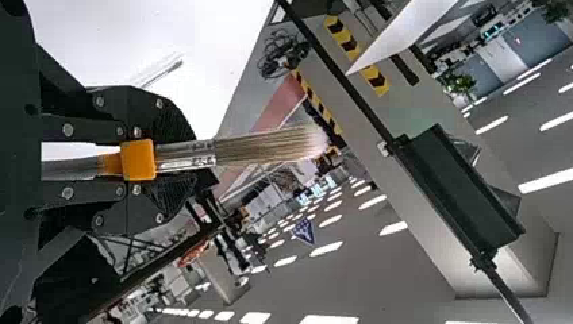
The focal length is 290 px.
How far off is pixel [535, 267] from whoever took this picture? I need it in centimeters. ~222.6 cm
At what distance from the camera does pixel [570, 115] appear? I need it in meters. ~4.908 m
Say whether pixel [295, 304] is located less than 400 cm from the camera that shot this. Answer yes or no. No
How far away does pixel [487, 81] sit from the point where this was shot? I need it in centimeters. ~1209.5 cm
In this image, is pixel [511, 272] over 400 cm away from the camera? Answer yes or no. No
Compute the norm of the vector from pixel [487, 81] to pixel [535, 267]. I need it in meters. ~12.484 m
